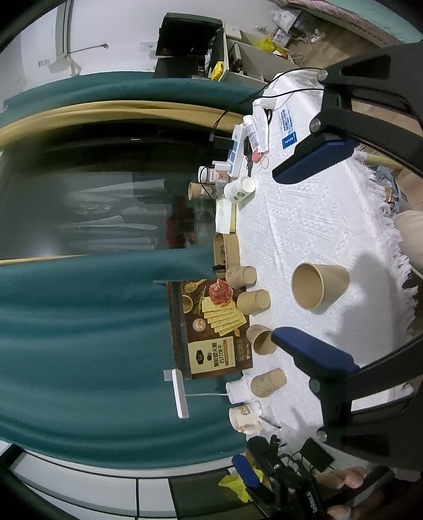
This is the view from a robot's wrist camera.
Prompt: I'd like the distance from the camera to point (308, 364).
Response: 74 millimetres

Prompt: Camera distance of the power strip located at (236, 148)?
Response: 615 millimetres

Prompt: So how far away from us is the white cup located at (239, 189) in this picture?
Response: 569 millimetres

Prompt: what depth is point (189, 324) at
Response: 602 millimetres

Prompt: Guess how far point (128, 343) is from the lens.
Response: 620 millimetres

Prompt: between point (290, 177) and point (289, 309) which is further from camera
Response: point (289, 309)

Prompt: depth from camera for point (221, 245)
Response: 796 millimetres

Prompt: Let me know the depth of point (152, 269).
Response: 687 millimetres

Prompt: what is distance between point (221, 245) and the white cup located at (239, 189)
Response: 282 millimetres

